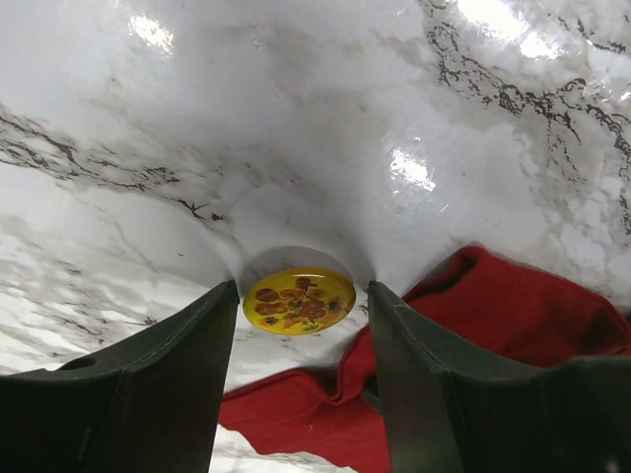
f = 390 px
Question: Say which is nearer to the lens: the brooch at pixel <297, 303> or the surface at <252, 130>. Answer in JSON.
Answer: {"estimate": "surface at <252, 130>"}

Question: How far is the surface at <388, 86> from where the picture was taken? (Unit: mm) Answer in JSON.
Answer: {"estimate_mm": 102}

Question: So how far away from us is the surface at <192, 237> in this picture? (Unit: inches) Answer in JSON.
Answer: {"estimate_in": 5.3}

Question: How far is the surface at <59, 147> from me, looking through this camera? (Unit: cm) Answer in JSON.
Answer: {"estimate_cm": 11.1}

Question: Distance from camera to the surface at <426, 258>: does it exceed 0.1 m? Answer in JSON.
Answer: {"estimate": true}

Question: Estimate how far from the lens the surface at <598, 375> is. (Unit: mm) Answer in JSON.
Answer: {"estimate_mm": 32}

